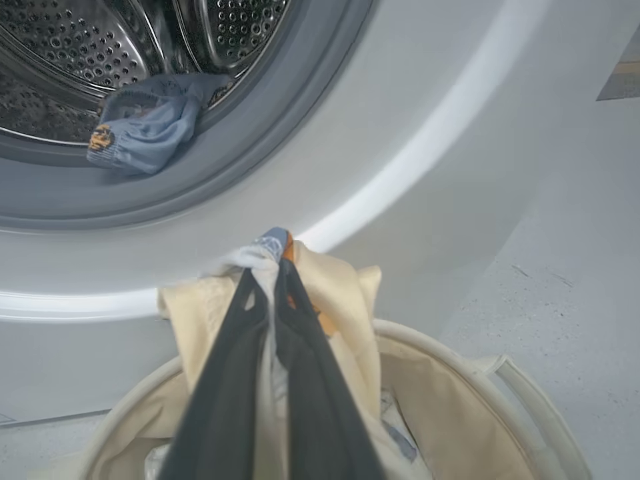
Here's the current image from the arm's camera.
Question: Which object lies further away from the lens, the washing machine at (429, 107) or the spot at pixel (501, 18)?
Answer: the washing machine at (429, 107)

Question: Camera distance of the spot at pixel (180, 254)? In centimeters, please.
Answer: 23.4 cm

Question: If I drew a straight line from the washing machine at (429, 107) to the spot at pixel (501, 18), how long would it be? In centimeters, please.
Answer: 5.0 cm

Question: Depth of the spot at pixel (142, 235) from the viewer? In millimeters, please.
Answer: 215 mm

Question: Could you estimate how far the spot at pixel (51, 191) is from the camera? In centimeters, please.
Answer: 20.7 cm

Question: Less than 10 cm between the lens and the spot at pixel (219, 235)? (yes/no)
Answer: no

